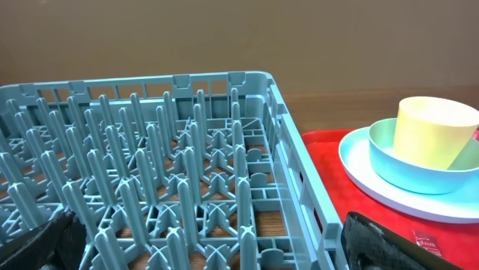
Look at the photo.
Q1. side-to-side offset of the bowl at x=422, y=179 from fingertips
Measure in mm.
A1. 235 millimeters to the right

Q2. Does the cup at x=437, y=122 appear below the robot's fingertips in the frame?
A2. No

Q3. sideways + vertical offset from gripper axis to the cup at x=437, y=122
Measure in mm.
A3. 243 millimeters to the right; 47 millimeters down

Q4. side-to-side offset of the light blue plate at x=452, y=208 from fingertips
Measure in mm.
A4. 264 millimeters to the right

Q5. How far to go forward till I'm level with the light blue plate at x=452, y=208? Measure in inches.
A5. 6 inches

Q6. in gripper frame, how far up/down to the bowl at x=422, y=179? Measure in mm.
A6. 109 millimeters down

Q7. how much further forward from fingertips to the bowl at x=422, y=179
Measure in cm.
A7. 17 centimeters

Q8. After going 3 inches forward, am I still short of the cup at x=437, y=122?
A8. Yes

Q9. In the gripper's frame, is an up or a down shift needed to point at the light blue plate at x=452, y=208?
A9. Down

